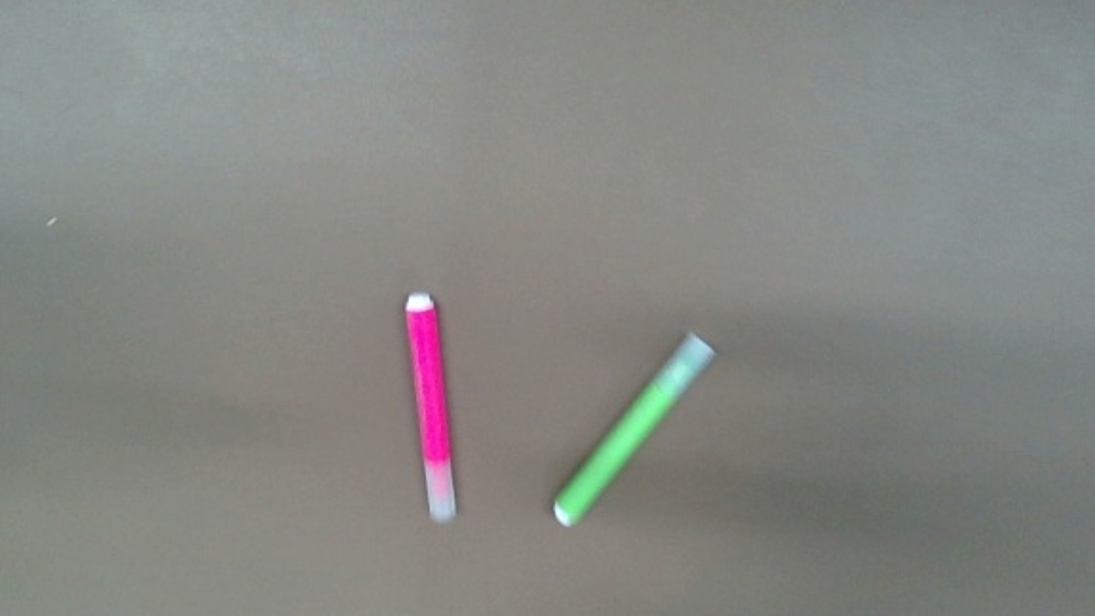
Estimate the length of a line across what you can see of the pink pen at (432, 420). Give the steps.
True size ≈ 13.9 cm
Opposite edges: (419, 293), (444, 521)
Size in pixels = √((444 − 419)² + (521 − 293)²) = 229 px
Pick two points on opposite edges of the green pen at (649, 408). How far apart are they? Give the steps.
True size ≈ 13.3 cm
Opposite edges: (558, 520), (703, 342)
Size in pixels = √((703 − 558)² + (520 − 342)²) = 230 px
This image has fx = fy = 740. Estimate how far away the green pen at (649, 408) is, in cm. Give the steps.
Depth = focal length × true size ÷ size in pixels = 740 × 13.3 ÷ 230 = 42.8 cm
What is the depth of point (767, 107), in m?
0.37
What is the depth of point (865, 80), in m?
0.36
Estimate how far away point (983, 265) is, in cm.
38.8
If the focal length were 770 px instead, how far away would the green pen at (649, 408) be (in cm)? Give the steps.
Depth = focal length × true size ÷ size in pixels = 770 × 13.3 ÷ 230 = 44.5 cm
